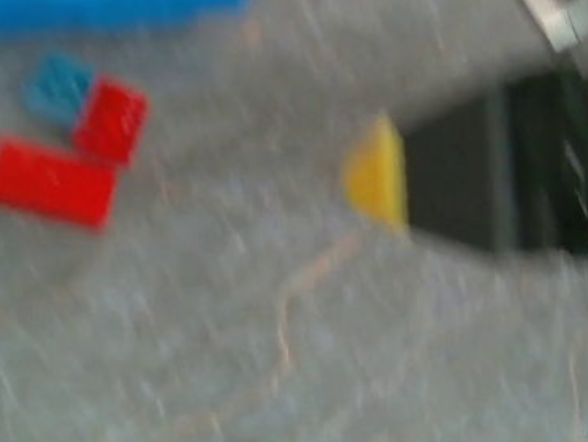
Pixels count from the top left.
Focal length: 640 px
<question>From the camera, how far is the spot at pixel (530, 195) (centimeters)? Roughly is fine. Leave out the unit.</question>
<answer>19</answer>
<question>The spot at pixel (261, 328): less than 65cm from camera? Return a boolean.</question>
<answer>True</answer>
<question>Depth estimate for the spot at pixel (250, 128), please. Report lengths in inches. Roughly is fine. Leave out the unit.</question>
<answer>17</answer>
